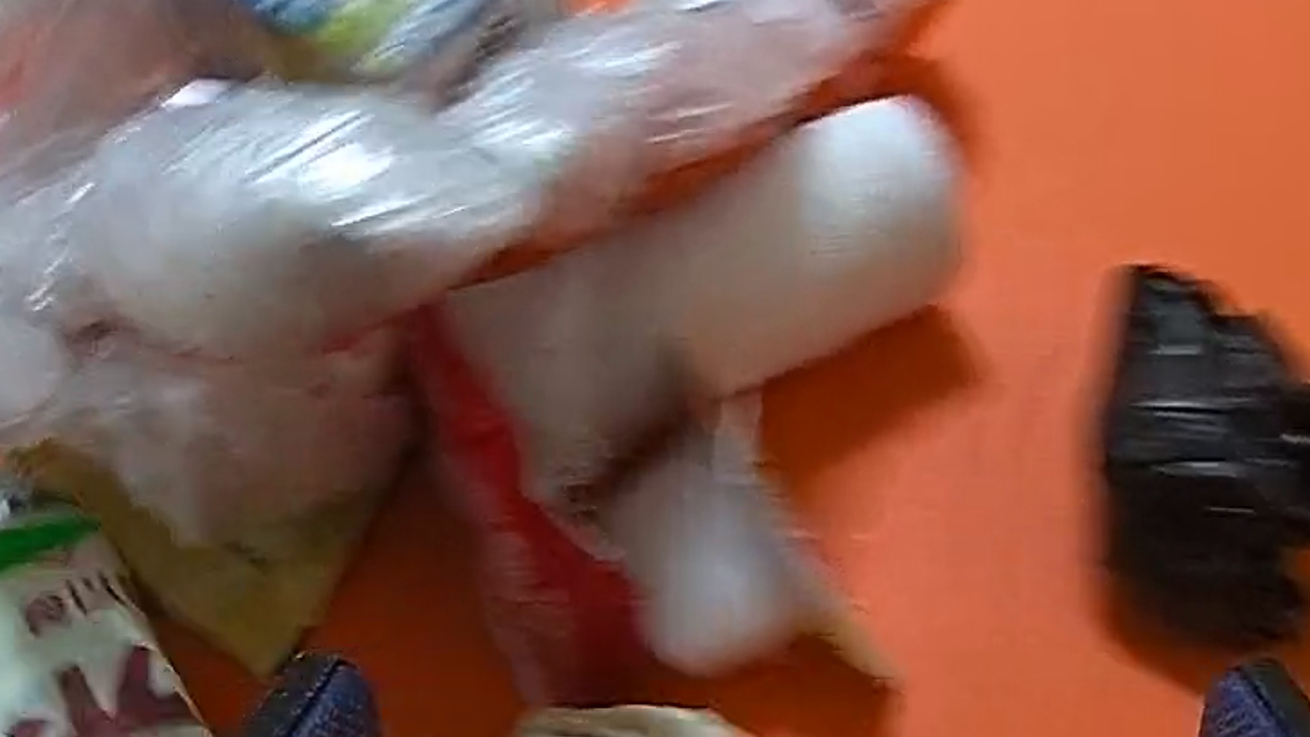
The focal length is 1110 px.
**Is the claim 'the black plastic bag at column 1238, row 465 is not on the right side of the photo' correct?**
No

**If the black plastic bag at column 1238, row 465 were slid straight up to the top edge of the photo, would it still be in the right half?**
Yes

